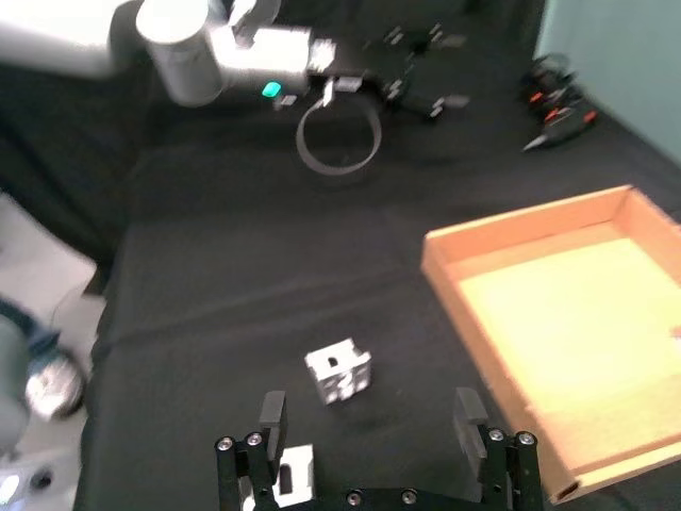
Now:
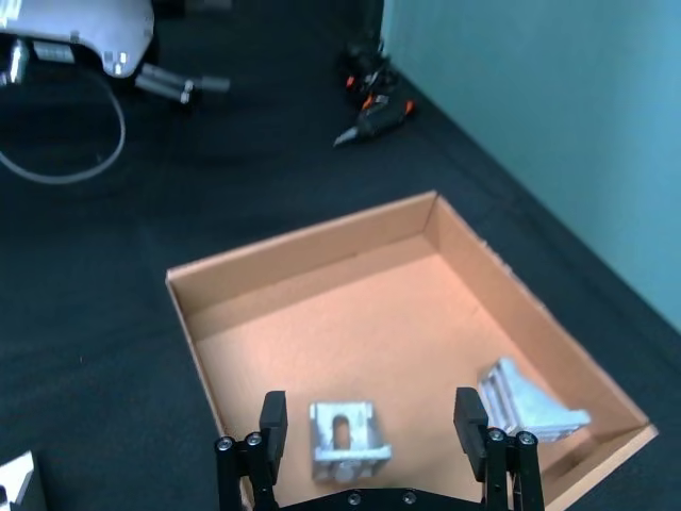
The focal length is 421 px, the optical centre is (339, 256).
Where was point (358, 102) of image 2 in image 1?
[541, 115]
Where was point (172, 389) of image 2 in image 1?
[428, 315]
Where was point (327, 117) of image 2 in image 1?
[513, 128]
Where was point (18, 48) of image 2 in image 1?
[330, 83]
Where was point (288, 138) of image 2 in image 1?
[483, 145]
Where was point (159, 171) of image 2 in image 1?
[388, 169]
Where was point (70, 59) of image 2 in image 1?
[355, 88]
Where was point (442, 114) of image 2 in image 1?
[619, 123]
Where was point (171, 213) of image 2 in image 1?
[403, 199]
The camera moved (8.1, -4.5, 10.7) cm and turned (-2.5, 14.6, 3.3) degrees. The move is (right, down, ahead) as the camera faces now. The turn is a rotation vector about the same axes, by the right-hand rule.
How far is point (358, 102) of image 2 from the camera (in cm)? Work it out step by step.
In image 1: (541, 115)
Lens distortion: small
Corrected for the turn = (541, 115) rotated by (2.5, -14.6, -3.3) degrees = (415, 99)
Parallax in x = 415 − 358 = 57 px
Pixels from centre = 415 − 339 = 76 px
Depth = (focal length × move right − pixels from centre × move ahead) ÷ parallax = (421 × 8.1 − 76 × 10.7) ÷ 57 = (3410.1 − 813.2) ÷ 57 = 2596.9 ÷ 57 = 45.6 cm
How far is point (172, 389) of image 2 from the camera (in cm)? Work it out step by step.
In image 1: (428, 315)
Lens distortion: small
Corrected for the turn = (428, 315) rotated by (2.5, -14.6, -3.3) degrees = (322, 293)
Parallax in x = 322 − 172 = 150 px
Pixels from centre = 322 − 339 = -17 px
Depth = (focal length × move right − pixels from centre × move ahead) ÷ parallax = (421 × 8.1 − (-17) × 10.7) ÷ 150 = (3410.1 − (-181.9)) ÷ 150 = 3592 ÷ 150 = 23.9 cm
